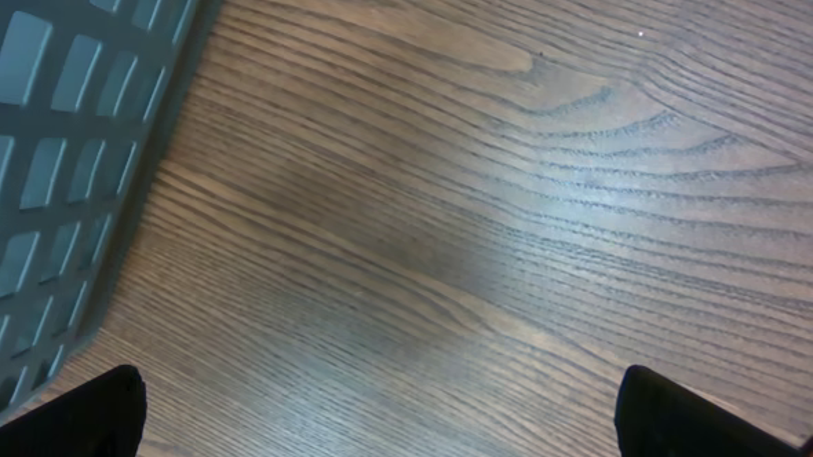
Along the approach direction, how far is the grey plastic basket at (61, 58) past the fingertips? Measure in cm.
8.1 cm
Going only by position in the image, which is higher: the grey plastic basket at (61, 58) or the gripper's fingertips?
the grey plastic basket at (61, 58)
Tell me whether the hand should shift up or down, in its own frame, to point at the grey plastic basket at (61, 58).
up
